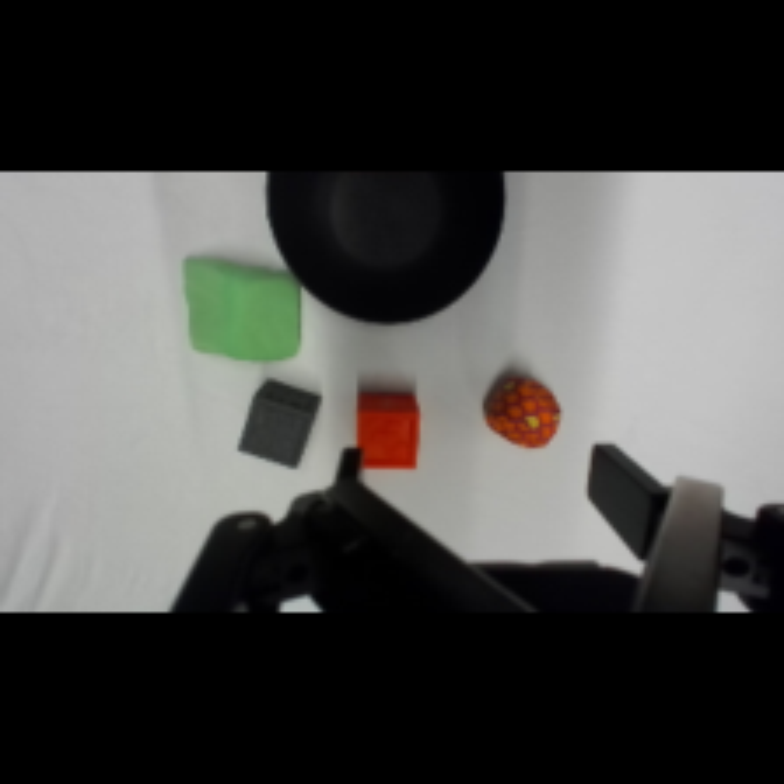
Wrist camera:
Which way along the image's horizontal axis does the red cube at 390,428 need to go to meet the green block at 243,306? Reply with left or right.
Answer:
left
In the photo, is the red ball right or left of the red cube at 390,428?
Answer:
right
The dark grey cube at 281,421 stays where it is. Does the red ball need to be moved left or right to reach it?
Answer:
left
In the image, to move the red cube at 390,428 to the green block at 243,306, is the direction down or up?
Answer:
up
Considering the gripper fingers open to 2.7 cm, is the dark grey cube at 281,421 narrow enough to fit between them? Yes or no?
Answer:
no
